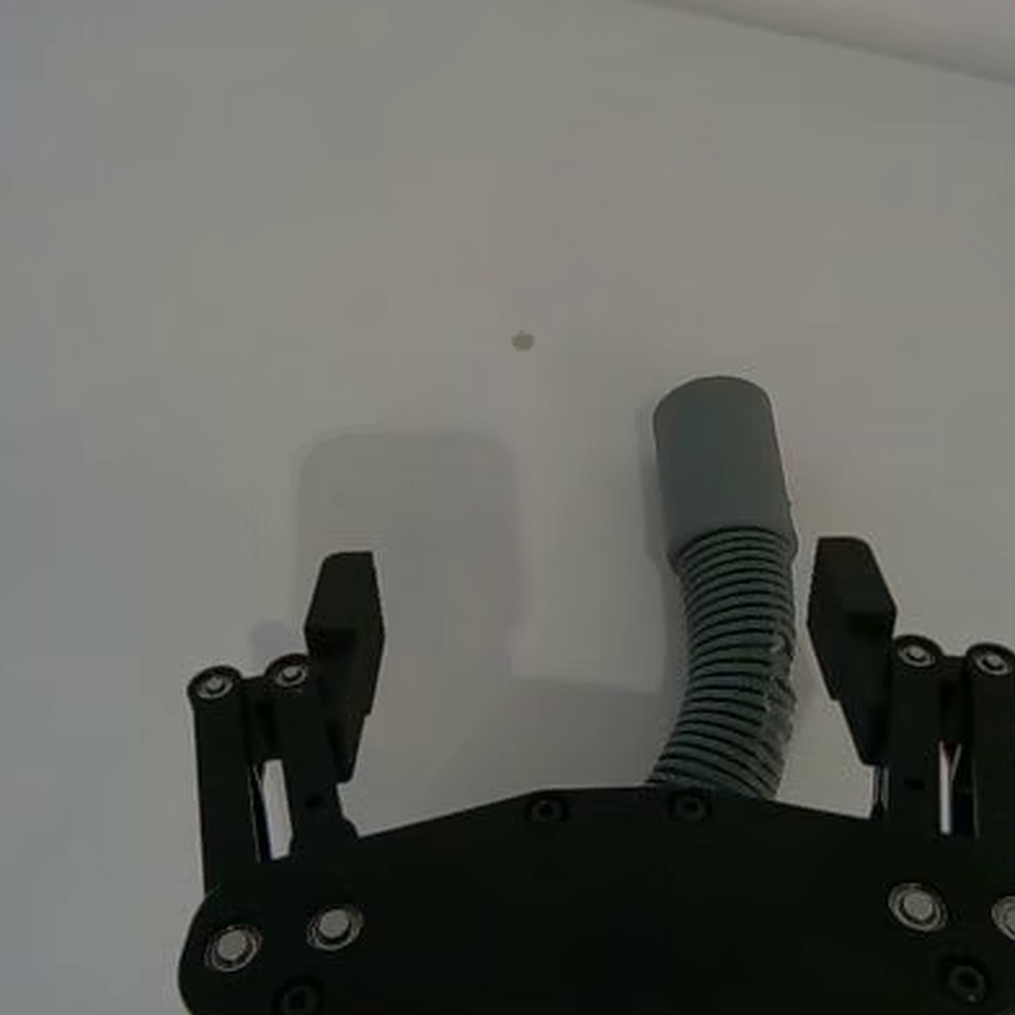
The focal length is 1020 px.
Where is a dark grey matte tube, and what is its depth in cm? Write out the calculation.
Pixel: (716, 430)
Edges: (661, 474), (781, 460)
Apparent size = sqrt((781 - 661)**2 + (474 - 460)**2) = 121 px
Actual size ~ 2.4 cm
Depth = focal length * actual size / apparent size = 1020 * 2.4 / 121 = 20.2 cm
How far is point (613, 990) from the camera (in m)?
0.093
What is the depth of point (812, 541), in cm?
22.4
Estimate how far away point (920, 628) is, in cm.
21.4
